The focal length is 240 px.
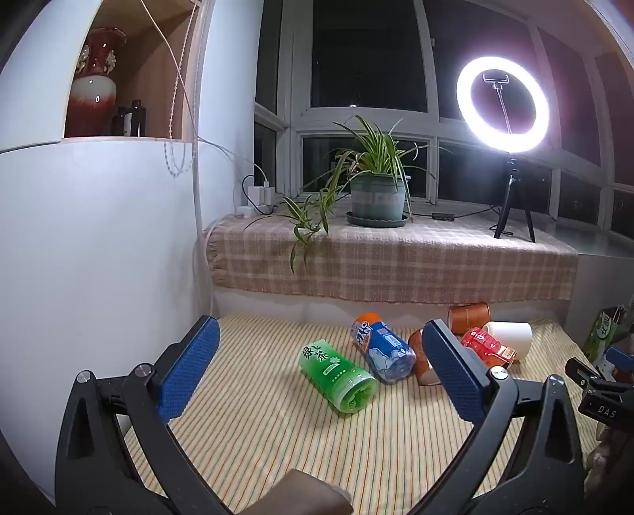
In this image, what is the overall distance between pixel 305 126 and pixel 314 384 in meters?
1.093

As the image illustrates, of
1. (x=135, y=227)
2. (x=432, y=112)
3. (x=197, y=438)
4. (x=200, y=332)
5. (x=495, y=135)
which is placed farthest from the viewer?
(x=432, y=112)

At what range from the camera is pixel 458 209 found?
42.33 inches

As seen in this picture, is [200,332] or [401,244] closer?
[200,332]

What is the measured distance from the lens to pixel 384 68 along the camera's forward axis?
94.1cm

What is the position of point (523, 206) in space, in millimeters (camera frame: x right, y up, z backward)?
(1180, 258, -1018)

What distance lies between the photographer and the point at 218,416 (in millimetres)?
262

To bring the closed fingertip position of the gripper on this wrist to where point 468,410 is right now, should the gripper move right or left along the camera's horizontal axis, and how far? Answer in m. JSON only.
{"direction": "right", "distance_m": 0.052}

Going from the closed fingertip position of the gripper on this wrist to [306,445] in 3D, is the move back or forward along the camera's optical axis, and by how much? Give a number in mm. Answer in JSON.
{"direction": "forward", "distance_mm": 102}

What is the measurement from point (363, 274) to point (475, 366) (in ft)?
1.292

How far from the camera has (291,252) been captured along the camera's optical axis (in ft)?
1.533

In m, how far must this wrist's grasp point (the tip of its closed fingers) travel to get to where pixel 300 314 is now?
0.399

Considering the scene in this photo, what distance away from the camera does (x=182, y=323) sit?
1.462 feet

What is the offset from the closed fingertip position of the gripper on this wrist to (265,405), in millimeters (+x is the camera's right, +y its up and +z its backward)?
(-75, -185, -161)

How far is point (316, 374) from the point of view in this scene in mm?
315

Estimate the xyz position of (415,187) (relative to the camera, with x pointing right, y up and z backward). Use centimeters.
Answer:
(48.4, 32.1, -112.4)

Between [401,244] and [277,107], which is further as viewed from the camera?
[277,107]

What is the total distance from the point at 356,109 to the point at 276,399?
1.182 m

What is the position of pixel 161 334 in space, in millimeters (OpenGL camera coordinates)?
(-300, -159, -380)

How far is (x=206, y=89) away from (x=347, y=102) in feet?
2.682

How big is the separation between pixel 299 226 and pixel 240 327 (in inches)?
10.01

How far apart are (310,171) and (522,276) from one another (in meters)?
1.038

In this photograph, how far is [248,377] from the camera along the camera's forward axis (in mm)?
346

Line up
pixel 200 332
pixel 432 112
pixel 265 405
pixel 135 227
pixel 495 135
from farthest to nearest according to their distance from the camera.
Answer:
pixel 432 112 → pixel 495 135 → pixel 135 227 → pixel 265 405 → pixel 200 332

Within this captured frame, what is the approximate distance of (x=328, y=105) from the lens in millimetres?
1054

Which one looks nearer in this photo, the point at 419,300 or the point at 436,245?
the point at 436,245

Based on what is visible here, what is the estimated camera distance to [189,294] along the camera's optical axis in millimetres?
473
